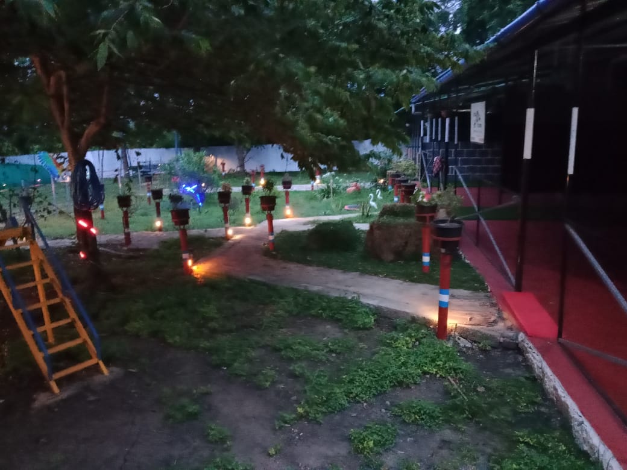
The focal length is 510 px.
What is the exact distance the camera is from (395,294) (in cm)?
640

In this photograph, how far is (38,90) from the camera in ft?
19.0

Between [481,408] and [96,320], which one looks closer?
[481,408]

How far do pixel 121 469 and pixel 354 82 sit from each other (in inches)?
155

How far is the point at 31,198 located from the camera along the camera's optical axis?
7.89 metres

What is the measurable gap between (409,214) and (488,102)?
3.75 meters

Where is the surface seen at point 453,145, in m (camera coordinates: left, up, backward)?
(-4.81, 3.08, -17.42)

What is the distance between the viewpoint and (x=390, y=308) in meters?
5.84

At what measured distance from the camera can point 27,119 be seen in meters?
5.46

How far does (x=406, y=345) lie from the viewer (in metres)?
4.87

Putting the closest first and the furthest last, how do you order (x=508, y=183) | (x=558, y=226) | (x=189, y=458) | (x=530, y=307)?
(x=189, y=458)
(x=530, y=307)
(x=558, y=226)
(x=508, y=183)

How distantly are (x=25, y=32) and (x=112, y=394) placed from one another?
3093mm

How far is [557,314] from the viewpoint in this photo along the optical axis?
16.6 feet

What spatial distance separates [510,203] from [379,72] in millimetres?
2942

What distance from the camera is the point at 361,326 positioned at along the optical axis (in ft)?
17.9

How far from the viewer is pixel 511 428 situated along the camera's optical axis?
354cm

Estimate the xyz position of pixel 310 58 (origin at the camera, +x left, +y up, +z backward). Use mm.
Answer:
(31, 1664, -4773)

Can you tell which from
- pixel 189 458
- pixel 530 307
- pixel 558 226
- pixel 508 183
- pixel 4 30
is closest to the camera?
pixel 189 458

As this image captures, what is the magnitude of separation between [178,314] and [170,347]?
786mm

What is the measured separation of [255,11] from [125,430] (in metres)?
3.53

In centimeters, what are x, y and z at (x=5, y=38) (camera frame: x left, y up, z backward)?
(267, 170, -438)

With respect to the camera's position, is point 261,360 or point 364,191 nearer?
point 261,360
